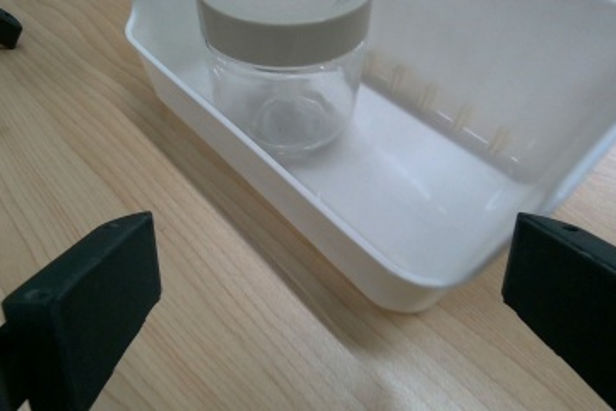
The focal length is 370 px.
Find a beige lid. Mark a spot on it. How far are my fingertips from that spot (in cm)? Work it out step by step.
Where the fingertips would meet: pixel (326, 226), depth ≈ 11.2 cm
Beige lid: pixel (278, 33), depth ≈ 14.1 cm
Forward = object depth - fingertip depth = 14.1 - 11.2 = 2.9 cm
Right of the fingertips ≈ -1.6 cm
Down from the fingertips ≈ -7.2 cm
Straight-line distance = sqrt(forward^2 + right^2 + down^2) = sqrt(2.9^2 + (-1.6)^2 + (-7.2)^2) = 7.9 cm
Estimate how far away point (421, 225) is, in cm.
19.5
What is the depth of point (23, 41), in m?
0.290
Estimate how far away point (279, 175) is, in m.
0.150
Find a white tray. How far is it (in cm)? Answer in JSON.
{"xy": [507, 84], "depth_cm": 19.7}
